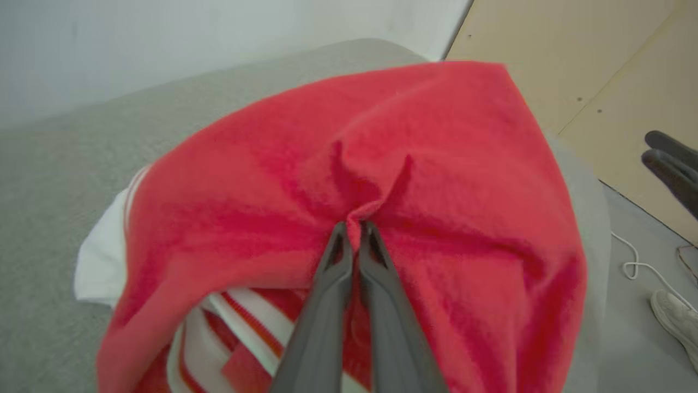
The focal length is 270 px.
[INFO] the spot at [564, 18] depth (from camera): 93.0 centimetres
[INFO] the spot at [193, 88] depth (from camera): 27.4 centimetres
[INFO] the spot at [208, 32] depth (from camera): 39.3 centimetres
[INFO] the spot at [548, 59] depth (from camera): 104.0 centimetres
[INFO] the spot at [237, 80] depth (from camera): 29.8 centimetres
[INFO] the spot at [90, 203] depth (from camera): 15.9 centimetres
